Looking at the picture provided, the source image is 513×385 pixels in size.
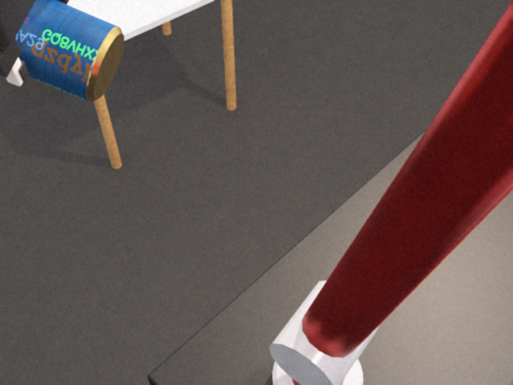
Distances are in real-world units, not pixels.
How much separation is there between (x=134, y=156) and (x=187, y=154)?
0.148m

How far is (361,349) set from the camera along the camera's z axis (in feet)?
2.165

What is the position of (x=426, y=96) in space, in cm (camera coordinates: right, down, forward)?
(50.3, -28.4, 218.5)

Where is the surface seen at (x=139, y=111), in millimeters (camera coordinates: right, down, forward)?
(-342, -239, 2158)

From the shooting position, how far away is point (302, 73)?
224.1 cm

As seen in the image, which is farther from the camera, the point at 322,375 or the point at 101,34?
the point at 322,375

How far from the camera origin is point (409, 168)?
15.83 inches

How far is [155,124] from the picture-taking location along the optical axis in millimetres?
2129

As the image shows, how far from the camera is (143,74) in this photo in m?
2.242

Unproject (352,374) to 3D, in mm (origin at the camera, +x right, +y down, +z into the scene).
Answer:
(98, 186, 750)

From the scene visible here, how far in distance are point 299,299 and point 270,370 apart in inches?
3.54

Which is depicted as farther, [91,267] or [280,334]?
[91,267]

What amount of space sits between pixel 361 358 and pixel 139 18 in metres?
1.156

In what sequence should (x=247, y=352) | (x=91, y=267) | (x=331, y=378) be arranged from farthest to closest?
(x=91, y=267), (x=247, y=352), (x=331, y=378)

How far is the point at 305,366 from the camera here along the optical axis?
64.2 centimetres

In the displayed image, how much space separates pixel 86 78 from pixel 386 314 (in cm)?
29.3

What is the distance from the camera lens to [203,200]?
6.491ft

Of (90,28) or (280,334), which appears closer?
(90,28)

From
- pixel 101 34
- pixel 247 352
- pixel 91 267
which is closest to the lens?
pixel 101 34

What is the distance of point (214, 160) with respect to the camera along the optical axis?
2053 millimetres

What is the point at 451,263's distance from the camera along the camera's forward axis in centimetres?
86.2

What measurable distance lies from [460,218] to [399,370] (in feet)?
1.433

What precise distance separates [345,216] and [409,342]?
17.5 centimetres
